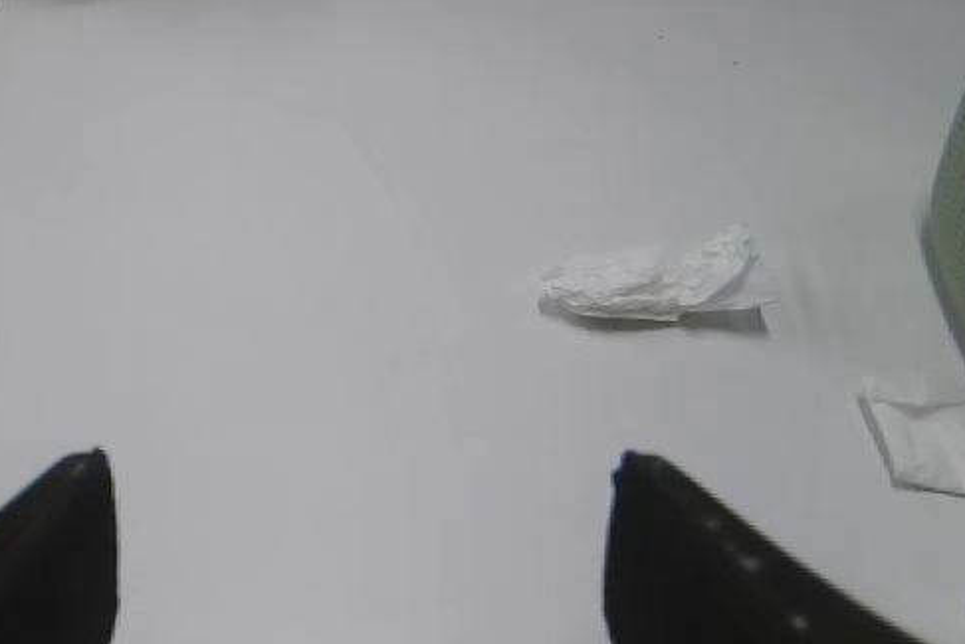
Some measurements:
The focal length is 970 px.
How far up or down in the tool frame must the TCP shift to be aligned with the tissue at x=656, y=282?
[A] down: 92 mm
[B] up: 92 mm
A
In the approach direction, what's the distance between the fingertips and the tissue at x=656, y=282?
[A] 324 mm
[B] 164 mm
A
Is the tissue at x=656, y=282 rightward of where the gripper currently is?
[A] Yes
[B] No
A
